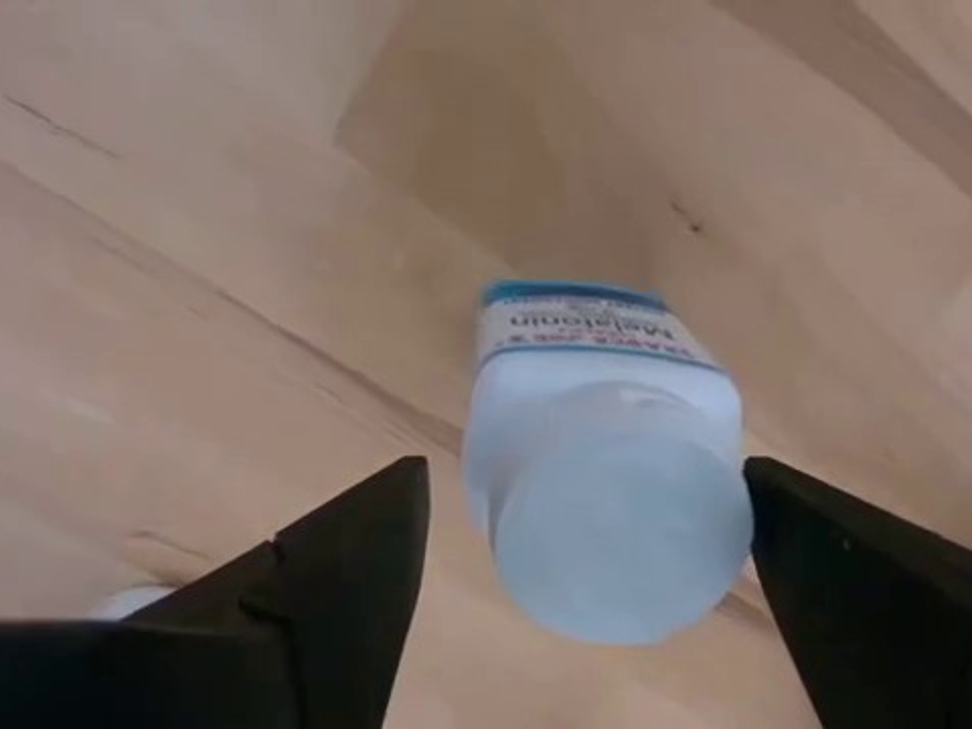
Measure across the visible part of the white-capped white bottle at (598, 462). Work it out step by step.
Real size: about 4.4 cm
Opposite edges: (466, 462), (738, 462)
Size in pixels = 738 - 466 = 272 px
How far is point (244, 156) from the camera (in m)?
0.153
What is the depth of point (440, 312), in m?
0.169
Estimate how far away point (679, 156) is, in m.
0.157
